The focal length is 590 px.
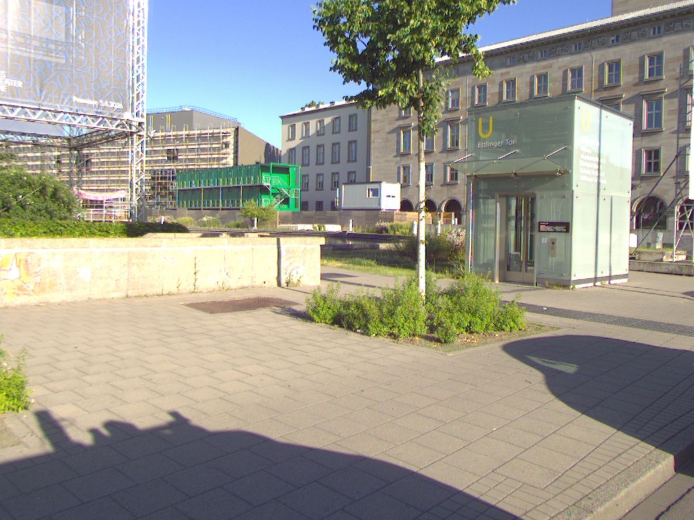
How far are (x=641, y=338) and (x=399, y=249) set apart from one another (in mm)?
12403

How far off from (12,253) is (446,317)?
236 inches

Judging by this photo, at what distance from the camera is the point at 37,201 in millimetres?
14544

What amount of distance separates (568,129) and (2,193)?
13408mm

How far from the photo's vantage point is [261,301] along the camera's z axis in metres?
9.29

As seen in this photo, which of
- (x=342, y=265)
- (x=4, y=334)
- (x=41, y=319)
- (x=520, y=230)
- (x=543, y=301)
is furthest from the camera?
(x=342, y=265)

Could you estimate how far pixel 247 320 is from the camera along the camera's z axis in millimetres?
7691

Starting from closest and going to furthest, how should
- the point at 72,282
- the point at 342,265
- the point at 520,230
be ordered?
the point at 72,282, the point at 520,230, the point at 342,265

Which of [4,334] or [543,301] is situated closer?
[4,334]

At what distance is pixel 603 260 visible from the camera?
1459cm

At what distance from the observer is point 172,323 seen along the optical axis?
23.7ft

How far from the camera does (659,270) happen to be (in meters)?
18.9

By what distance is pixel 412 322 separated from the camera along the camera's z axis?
288 inches

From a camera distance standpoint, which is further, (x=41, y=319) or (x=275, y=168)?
(x=275, y=168)

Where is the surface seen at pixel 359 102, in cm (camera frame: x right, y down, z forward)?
(18, -219, 849)

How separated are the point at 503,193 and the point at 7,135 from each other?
15.1m

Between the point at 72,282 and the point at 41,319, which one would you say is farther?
the point at 72,282

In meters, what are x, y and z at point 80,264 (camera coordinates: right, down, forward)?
(-4.01, 0.07, 8.76)

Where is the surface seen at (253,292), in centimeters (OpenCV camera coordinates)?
(-162, 53, 1022)

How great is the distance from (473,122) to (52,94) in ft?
35.0

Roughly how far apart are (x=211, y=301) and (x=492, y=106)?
30.2 ft

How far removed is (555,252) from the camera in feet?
45.5

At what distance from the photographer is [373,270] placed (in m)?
15.8
